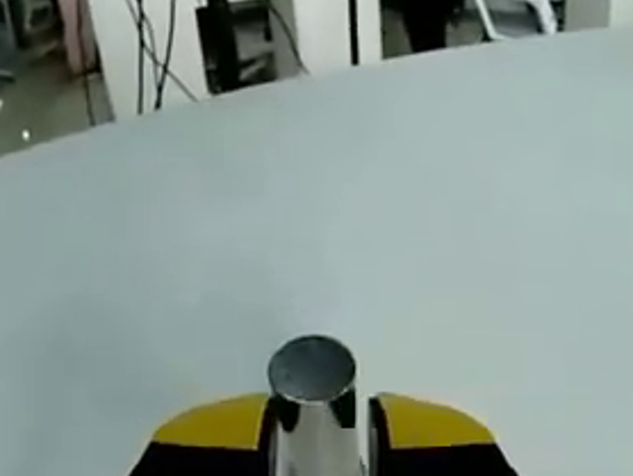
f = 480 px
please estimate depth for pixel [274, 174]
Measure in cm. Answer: 30.4 centimetres.
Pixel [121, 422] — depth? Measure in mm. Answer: 162 millimetres.
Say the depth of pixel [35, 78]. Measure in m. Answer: 3.303 metres.
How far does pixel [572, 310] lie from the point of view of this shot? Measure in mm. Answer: 190 millimetres.
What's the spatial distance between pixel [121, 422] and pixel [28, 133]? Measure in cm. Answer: 275.6 centimetres.
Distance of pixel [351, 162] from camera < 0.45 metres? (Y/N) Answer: Y.
